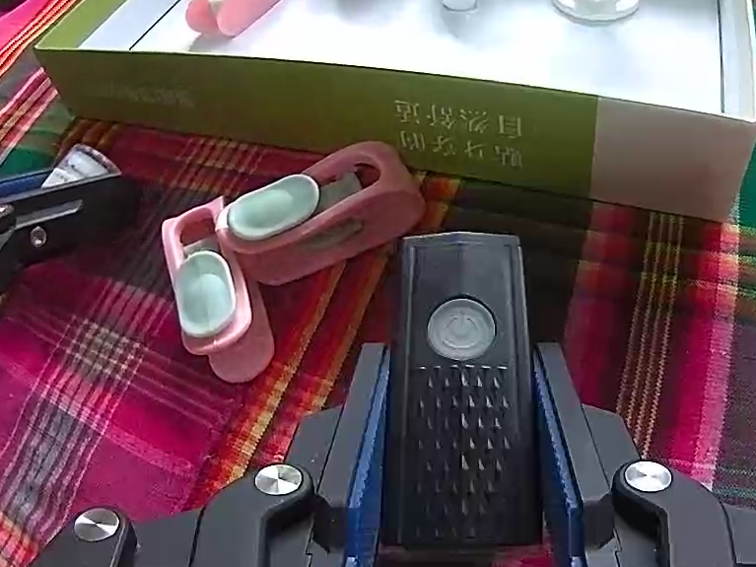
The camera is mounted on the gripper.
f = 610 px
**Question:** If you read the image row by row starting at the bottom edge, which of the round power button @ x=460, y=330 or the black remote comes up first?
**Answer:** The black remote.

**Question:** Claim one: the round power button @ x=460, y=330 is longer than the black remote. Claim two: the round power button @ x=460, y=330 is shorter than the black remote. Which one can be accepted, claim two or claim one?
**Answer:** Claim two.

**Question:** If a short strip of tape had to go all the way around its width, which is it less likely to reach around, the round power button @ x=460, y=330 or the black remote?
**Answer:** The black remote.

